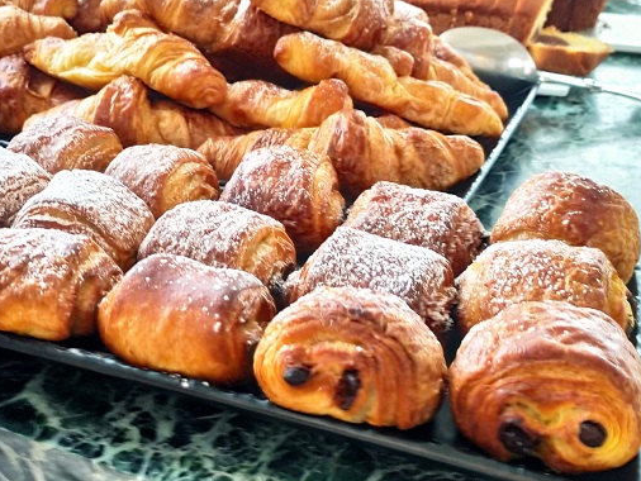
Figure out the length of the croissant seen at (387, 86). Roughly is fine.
13 cm.
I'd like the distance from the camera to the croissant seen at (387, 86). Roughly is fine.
65 cm.
